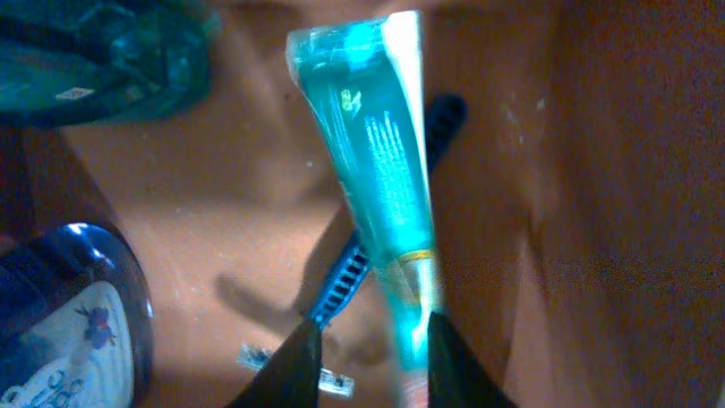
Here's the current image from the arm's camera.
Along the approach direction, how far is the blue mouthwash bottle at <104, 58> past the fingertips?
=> ~1.9 cm
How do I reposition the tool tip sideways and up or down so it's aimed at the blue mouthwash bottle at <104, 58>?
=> 5.9 cm to the left and 6.6 cm up
